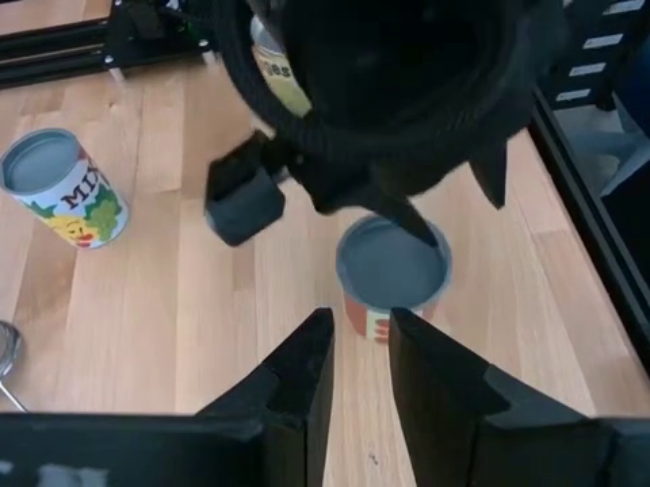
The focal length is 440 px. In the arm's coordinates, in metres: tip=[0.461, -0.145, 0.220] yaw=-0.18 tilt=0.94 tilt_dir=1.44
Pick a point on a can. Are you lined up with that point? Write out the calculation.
Can: at (50, 176)
Spot straight below the gripper: (357, 447)
Error right in the picture ≈ -0.221 m
Error up in the picture ≈ 0.180 m
Picture right, in the arm's axes = (cos(yaw), sin(yaw)) = (cos(-0.18), sin(-0.18)) = (0.984, -0.179)
Picture up, in the arm's axes = (-sin(yaw), cos(yaw)) = (0.179, 0.984)
Move = error right × picture right + error up × picture up = -0.221 × (0.984, -0.179) + 0.180 × (0.179, 0.984) = (-0.185, 0.217) m
Goal = tip + move = (0.461, -0.145) + (-0.185, 0.217) = (0.276, 0.072) m
Distance to move = √((-0.185)² + 0.217²) = 0.285 m
Lined up (within 0.02 m)? 0.285 ≥ 0.02, so no
